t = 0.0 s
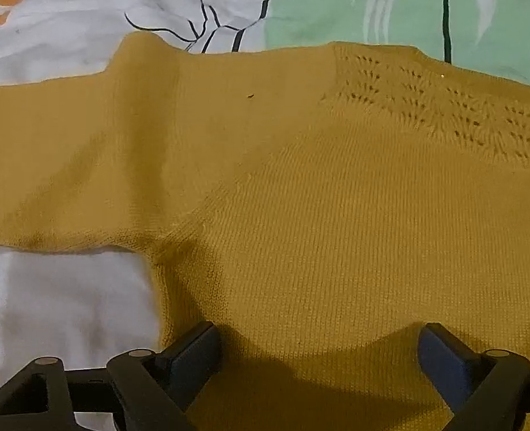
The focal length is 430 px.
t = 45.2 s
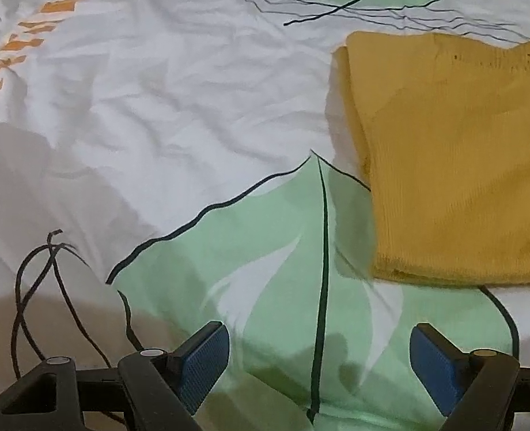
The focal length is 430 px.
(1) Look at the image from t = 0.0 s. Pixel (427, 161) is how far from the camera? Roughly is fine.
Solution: 7 inches
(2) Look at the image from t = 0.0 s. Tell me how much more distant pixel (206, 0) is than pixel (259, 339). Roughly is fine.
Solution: 6 inches
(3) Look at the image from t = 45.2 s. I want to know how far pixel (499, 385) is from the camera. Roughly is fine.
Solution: 3 inches
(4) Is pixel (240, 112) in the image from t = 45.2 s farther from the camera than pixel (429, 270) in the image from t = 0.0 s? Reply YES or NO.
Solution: YES
